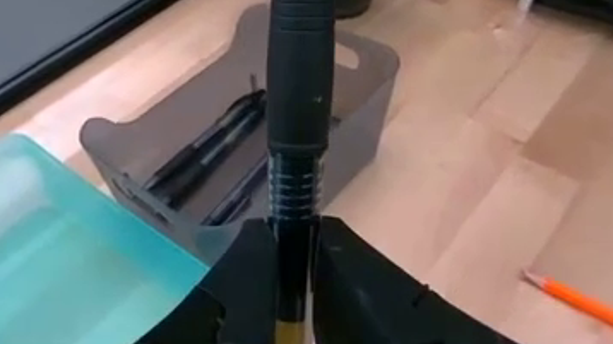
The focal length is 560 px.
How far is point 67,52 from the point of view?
520mm

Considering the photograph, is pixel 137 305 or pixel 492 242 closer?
pixel 137 305

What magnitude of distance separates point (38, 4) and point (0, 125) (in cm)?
210.1

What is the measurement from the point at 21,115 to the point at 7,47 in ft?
6.112

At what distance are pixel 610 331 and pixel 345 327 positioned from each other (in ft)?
1.082

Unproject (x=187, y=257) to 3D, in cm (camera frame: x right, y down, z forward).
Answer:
(-6.8, 4.8, 30.7)

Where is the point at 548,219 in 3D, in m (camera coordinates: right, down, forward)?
(0.164, 0.033, 0.406)

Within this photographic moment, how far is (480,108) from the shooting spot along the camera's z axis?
0.480m

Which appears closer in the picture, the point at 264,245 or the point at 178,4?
the point at 264,245

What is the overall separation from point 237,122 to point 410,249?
17.3cm

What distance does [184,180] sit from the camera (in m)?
0.413

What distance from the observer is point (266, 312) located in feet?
0.229

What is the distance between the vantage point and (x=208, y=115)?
44.7 cm

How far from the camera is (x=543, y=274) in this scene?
37.6 centimetres

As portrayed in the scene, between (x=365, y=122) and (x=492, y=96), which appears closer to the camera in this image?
(x=365, y=122)

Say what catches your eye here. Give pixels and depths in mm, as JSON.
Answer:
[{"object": "black pen", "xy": [298, 33], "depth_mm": 84}]

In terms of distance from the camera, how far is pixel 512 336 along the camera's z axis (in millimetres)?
346

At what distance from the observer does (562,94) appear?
49.2cm
